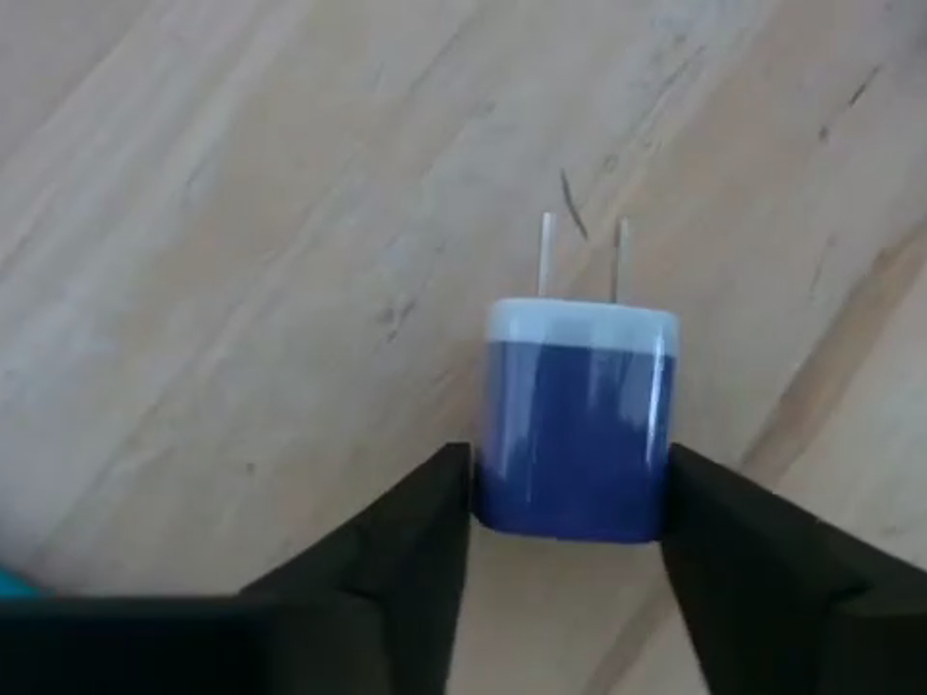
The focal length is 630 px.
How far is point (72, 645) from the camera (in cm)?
3.6
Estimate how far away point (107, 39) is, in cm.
10.8
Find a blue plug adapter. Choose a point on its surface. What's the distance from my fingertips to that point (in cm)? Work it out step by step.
Where the fingertips would meet: pixel (557, 463), depth ~ 11.0 cm
Blue plug adapter: pixel (576, 443), depth ~ 9.0 cm
Ahead = object depth - fingertip depth = 9.0 - 11.0 = -2.0 cm
Right of the fingertips ~ 0.1 cm
Down from the fingertips ~ -0.6 cm
Straight-line distance = sqrt(ahead**2 + right**2 + down**2) = sqrt((-2.0)**2 + 0.1**2 + (-0.6)**2) = 2.1 cm
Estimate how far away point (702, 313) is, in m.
0.117
